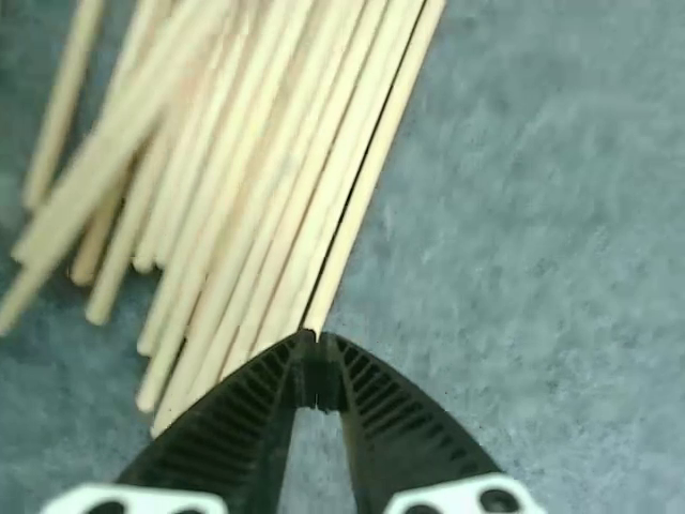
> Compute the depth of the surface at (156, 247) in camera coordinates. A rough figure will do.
0.15 m
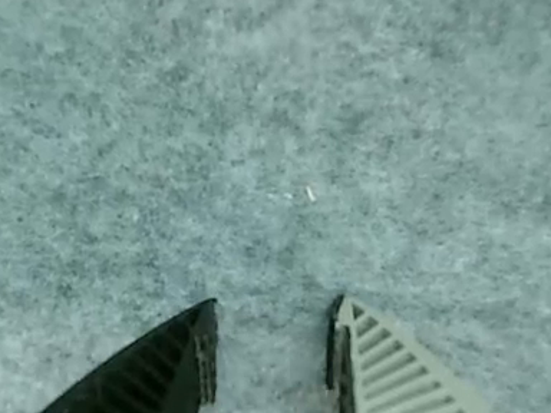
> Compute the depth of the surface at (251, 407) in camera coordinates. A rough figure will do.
0.12 m
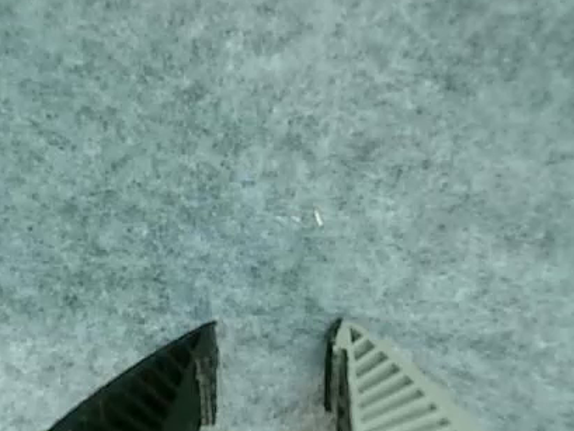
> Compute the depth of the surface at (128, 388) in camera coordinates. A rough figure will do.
0.10 m
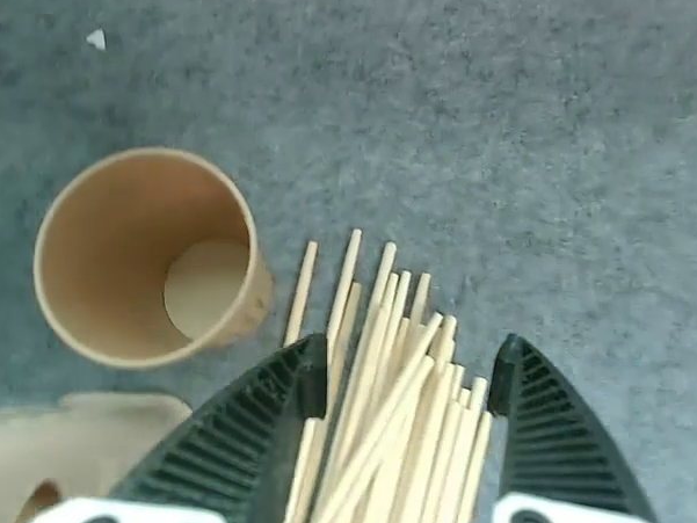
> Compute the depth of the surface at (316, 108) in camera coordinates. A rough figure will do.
0.29 m
